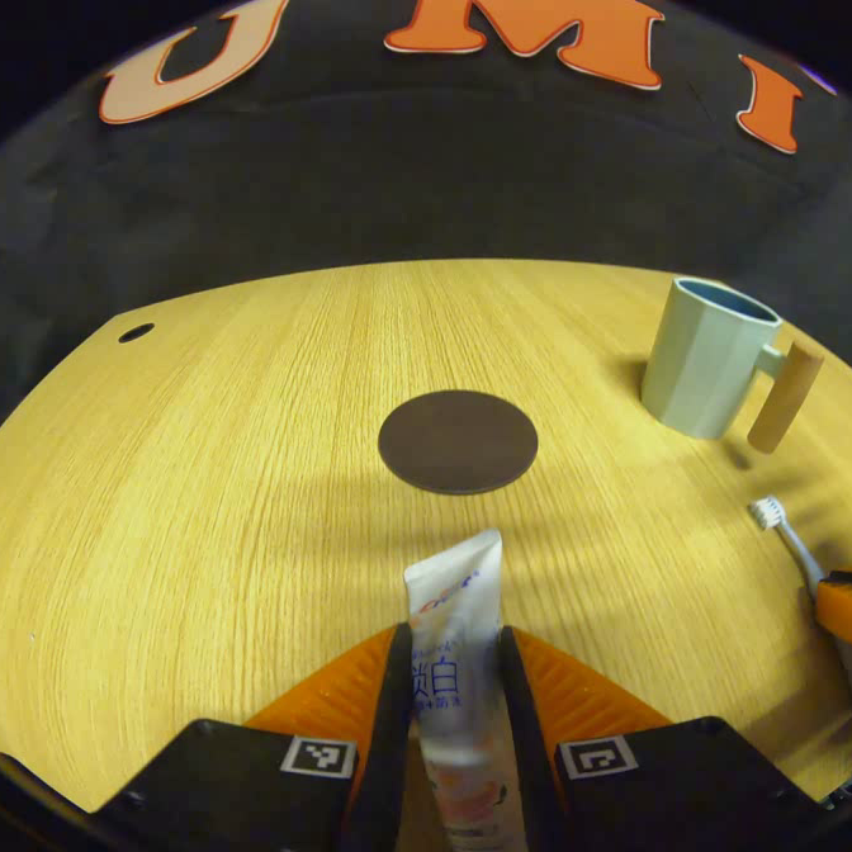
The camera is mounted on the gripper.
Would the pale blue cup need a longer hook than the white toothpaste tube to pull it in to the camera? yes
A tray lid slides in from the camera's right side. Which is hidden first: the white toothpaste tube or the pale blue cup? the pale blue cup
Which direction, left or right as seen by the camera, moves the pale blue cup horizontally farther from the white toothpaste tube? right
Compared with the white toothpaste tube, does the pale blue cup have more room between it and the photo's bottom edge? yes
